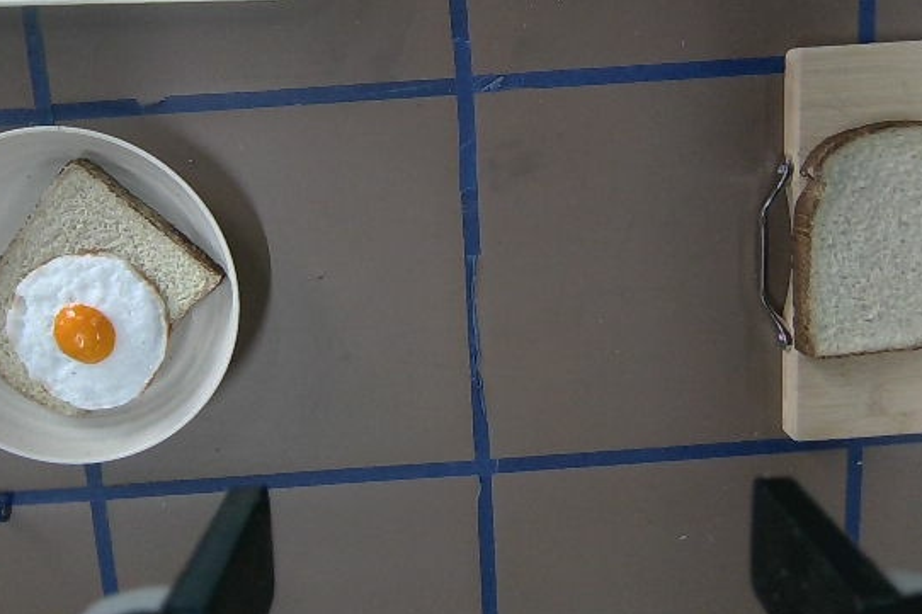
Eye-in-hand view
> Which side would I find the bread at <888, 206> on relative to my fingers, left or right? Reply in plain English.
Compared with the jaws, the bread at <888, 206> is off to the right.
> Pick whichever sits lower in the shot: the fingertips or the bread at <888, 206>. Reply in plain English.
In the shot, the fingertips appear lower than the bread at <888, 206>.
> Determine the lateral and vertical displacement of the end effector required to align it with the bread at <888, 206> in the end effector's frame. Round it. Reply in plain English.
In the tool frame, pointing the fingers straight at the bread at <888, 206> calls for a shift of 24 centimetres right and 3 centimetres up.
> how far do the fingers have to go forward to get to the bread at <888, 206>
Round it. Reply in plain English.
Only counting the approach direction, the bread at <888, 206> is forward of the fingertip plane by 30 centimetres.
